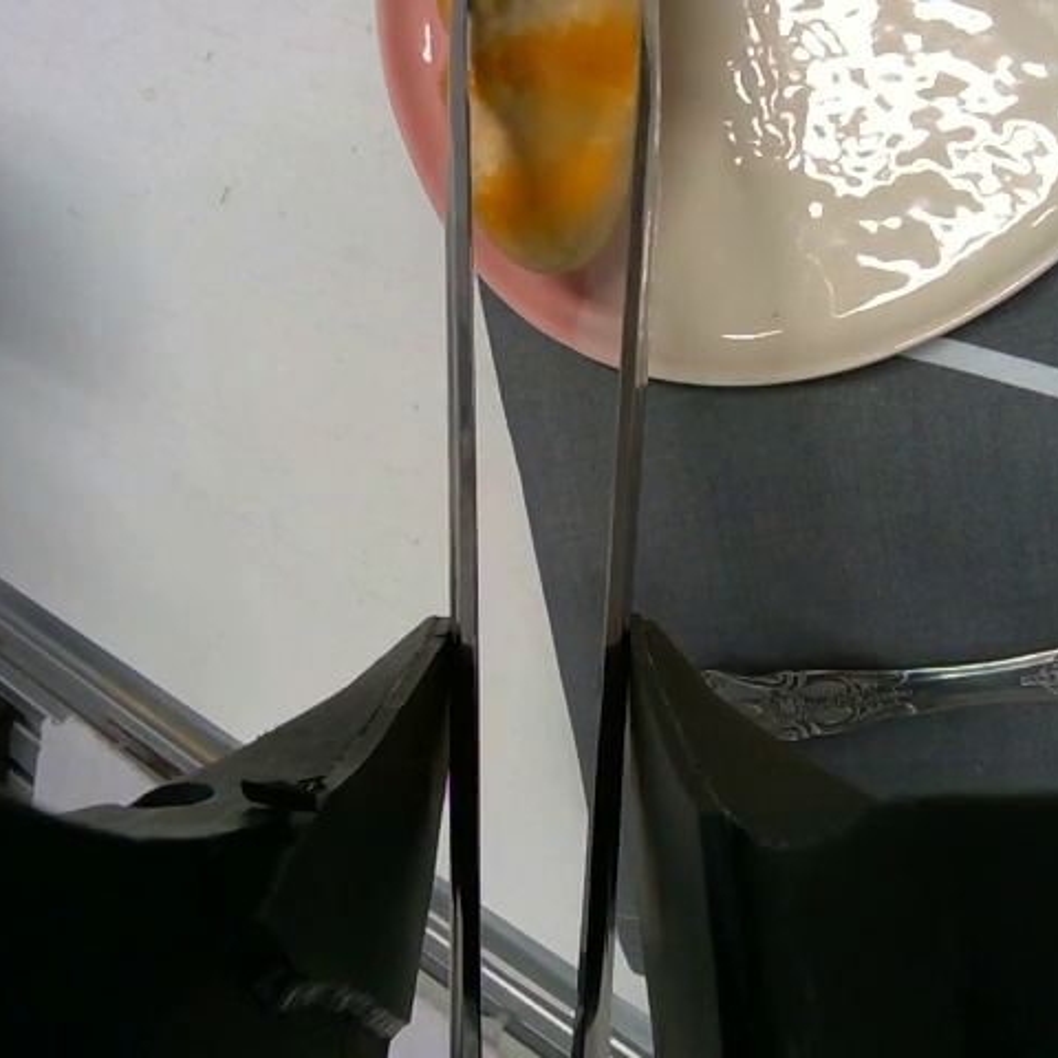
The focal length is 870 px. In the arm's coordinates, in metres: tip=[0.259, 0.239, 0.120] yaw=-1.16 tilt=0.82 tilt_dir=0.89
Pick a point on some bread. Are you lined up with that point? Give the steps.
Bread: at (549, 60)
Where the gripper would land if lowered vertically: (723, 542)
Error right in the picture ≈ -0.021 m
Error up in the picture ≈ 0.108 m
Picture right, in the arm's axes = (cos(yaw), sin(yaw)) = (cos(-1.16), sin(-1.16)) = (0.399, -0.917)
Picture up, in the arm's axes = (-sin(yaw), cos(yaw)) = (0.917, 0.399)
Move = error right * picture right + error up * picture up = -0.021 * (0.399, -0.917) + 0.108 * (0.917, 0.399) = (0.091, 0.062) m
Goal = tip + move = (0.259, 0.239) + (0.091, 0.062) = (0.350, 0.301) m
Distance to move = sqrt(0.091^2 + 0.062^2) = 0.110 m
Lined up (within 0.02 m)? 0.110 >= 0.02, so no
